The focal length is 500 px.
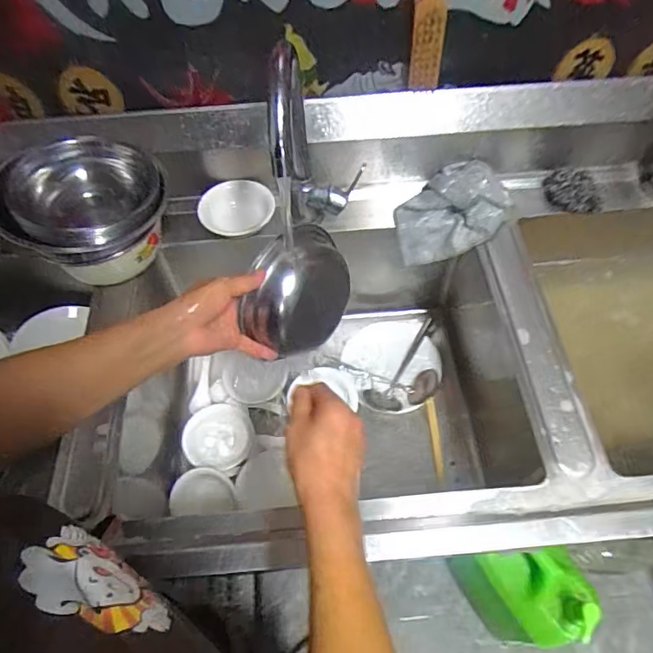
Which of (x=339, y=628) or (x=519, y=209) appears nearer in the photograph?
(x=339, y=628)

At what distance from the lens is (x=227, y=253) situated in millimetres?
775

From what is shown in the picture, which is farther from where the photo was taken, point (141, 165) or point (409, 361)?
point (409, 361)

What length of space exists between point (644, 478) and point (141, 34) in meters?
0.823

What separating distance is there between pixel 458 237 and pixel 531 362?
22.8 centimetres

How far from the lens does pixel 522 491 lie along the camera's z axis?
55.9 cm

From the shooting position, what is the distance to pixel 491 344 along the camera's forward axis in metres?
0.924

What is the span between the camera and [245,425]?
0.830 meters

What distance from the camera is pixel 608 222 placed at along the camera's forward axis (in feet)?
2.906

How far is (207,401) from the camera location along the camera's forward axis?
87.4cm

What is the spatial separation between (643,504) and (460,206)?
0.454m

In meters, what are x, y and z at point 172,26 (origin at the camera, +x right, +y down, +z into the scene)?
(-0.199, -0.387, 0.648)

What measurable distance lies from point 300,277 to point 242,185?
258 millimetres

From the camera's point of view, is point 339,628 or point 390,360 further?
point 390,360

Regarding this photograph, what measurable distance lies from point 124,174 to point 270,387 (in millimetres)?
396

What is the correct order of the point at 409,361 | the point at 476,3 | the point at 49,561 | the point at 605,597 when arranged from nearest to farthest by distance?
1. the point at 49,561
2. the point at 476,3
3. the point at 409,361
4. the point at 605,597

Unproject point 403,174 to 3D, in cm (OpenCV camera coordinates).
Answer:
(12.1, -24.0, 79.0)

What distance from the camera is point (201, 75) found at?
2.340ft

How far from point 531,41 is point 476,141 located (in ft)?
0.485

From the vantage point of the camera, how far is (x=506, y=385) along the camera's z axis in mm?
869

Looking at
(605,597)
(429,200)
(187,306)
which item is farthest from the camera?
(605,597)

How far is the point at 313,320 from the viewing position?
0.634m

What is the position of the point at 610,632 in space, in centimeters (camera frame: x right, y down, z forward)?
(63.1, 67.9, 111.4)
